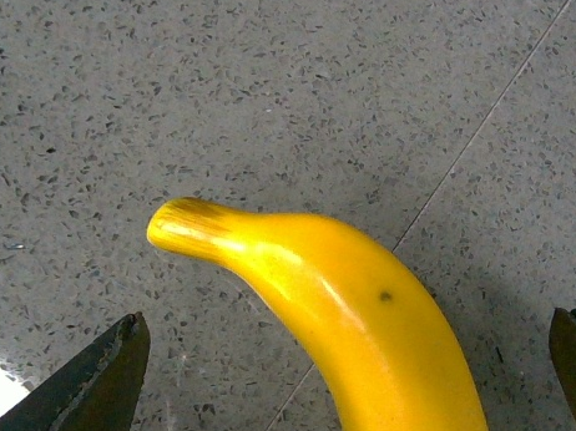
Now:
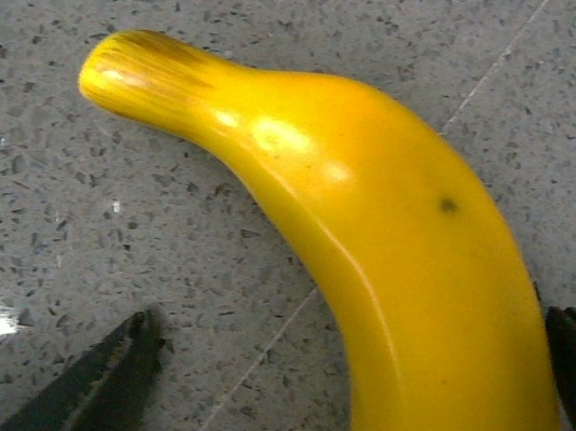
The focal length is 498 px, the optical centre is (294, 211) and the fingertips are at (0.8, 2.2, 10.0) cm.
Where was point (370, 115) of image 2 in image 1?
[332, 239]
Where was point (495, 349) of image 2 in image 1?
[429, 394]
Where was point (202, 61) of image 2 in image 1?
[222, 214]
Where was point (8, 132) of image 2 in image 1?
[103, 267]
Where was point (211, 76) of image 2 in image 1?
[228, 224]
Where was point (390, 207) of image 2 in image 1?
[346, 300]
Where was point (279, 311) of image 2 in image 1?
[290, 380]
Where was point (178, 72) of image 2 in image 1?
[207, 223]
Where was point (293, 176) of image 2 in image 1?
[284, 283]
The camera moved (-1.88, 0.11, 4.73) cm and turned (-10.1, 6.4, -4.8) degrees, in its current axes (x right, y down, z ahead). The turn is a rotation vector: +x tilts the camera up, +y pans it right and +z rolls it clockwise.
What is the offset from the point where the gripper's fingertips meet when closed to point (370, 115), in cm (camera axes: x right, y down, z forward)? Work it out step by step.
Match in image 1: (332, 239)
Lens distortion: small
With the camera's turn undone = (332, 239) rotated by (10.1, -6.4, 4.8) degrees = (277, 152)
Parallax in x = 277 - 370 = -93 px
Pixels from centre = 277 - 294 = -17 px
Depth = (focal length * move right - pixels from centre * move ahead) / parallax = (498 * (-1.88) - (-17) * 4.73) / (-93) = (-936.24 - (-80.41)) / (-93) = -855.83 / (-93) = 9.2 cm
Right of the camera = (x - centre x) * depth / focal length = (370 - 294) * 9.2 / 498 = 1.4 cm
Down from the camera = (y - centre y) * depth / focal length = (115 - 211) * 9.2 / 498 = -1.8 cm
Offset = (right, down, depth) - fingertips = (1.4, -1.8, 9.2) - (0.8, 2.2, 10.0) = (0.6, -4.0, -0.8) cm
Would closing now pinch that exact spot? no
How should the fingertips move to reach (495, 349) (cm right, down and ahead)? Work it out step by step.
Match in image 1: (429, 394)
Lens distortion: small
With the camera's turn undone = (429, 394) rotated by (10.1, -6.4, 4.8) degrees = (355, 304)
Parallax in x = 355 - 495 = -140 px
Pixels from centre = 355 - 294 = 61 px
Depth = (focal length * move right - pixels from centre * move ahead) / parallax = (498 * (-1.88) - 61 * 4.73) / (-140) = (-936.24 - 288.53) / (-140) = -1224.77 / (-140) = 8.7 cm
Right of the camera = (x - centre x) * depth / focal length = (495 - 294) * 8.7 / 498 = 3.5 cm
Down from the camera = (y - centre y) * depth / focal length = (349 - 211) * 8.7 / 498 = 2.4 cm
Offset = (right, down, depth) - fingertips = (3.5, 2.4, 8.7) - (0.8, 2.2, 10.0) = (2.7, 0.2, -1.3) cm
Would closing now pinch that exact spot? maybe
